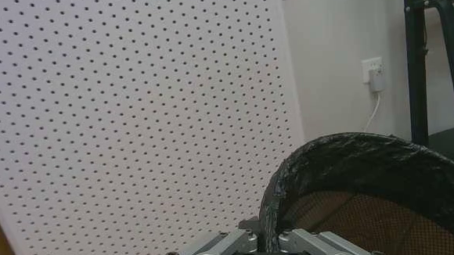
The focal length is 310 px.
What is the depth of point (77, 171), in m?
0.497
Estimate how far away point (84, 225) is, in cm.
52.0
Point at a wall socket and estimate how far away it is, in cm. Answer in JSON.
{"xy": [373, 64], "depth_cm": 115.9}
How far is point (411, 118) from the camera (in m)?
1.135
